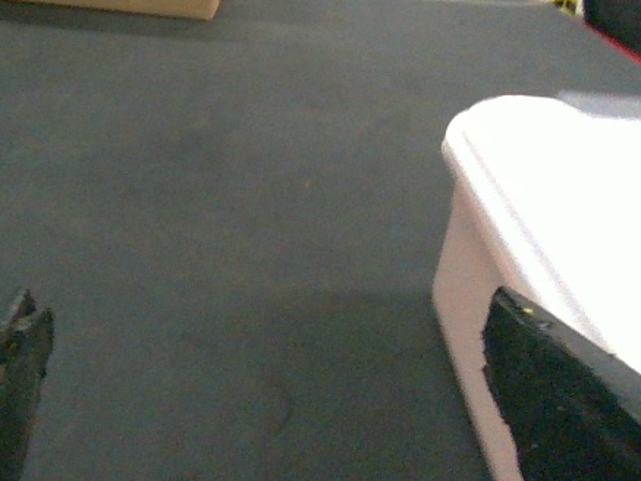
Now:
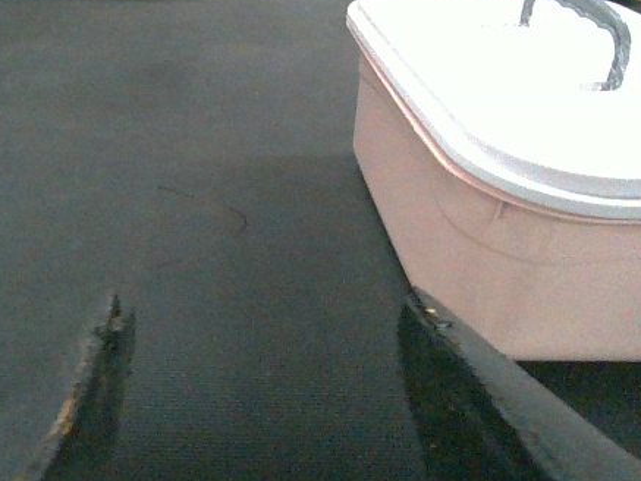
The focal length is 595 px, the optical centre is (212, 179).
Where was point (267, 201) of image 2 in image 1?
[319, 371]
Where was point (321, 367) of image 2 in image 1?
out of view
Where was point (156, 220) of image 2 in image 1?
[173, 397]
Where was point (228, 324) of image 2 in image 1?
out of view
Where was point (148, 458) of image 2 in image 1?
out of view
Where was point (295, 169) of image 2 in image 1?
[355, 315]
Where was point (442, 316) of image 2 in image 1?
on the gripper
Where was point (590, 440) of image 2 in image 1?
on the gripper
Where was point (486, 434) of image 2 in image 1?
on the gripper
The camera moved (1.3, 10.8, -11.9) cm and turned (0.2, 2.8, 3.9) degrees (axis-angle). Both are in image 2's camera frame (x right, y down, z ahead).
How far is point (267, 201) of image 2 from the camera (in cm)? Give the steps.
In image 1: (319, 371)
Lens distortion: small
Corrected for the turn = (319, 371) rotated by (-0.2, -2.8, -3.9) degrees = (302, 365)
Parallax in y = 365 - 201 = 164 px
Pixels from centre = 365 - 179 = 186 px
Depth = (focal length · move down - pixels from centre · move ahead) / parallax = (595 · 10.8 - 186 · (-11.9)) / 164 = (6426 - (-2213.4)) / 164 = 8639.4 / 164 = 52.7 cm
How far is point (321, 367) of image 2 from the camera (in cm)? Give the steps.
In image 1: out of view, so can't triangulate
Depth ≈ 36.9 cm
